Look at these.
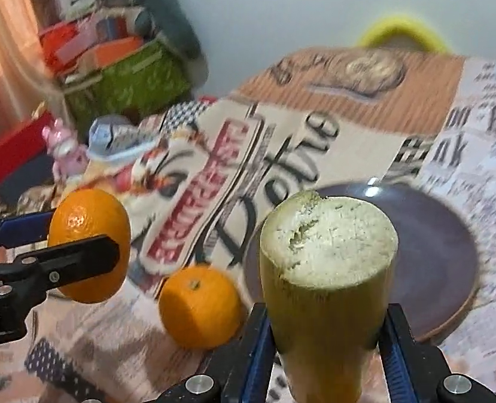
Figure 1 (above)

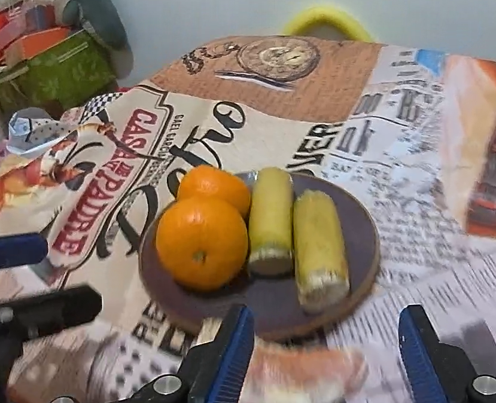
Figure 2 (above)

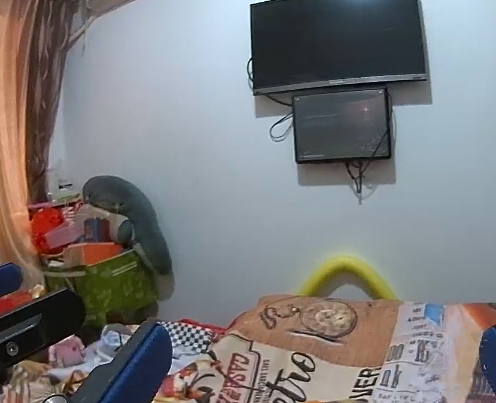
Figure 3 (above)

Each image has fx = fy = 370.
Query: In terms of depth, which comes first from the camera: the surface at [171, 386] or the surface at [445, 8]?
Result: The surface at [171, 386]
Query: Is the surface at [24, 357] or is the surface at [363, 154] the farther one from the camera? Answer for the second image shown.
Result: The surface at [363, 154]
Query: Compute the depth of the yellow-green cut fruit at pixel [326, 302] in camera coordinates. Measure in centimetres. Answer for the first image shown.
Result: 8.1 centimeters
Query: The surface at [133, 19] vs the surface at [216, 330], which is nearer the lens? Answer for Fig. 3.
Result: The surface at [216, 330]
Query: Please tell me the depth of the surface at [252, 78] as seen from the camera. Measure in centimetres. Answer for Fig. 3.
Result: 154.4 centimeters
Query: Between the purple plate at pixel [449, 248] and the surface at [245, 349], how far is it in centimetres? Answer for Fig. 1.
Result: 24.3 centimeters
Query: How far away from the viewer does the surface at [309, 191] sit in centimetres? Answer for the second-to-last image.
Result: 31.1 centimeters
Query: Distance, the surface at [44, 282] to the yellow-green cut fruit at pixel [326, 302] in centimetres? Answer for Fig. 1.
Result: 12.1 centimeters
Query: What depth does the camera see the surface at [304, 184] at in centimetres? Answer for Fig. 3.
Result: 157.1 centimeters
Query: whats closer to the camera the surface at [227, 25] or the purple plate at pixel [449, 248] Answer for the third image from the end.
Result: The purple plate at pixel [449, 248]
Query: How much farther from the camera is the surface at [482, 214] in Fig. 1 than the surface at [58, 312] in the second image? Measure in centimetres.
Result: 17.0 centimeters
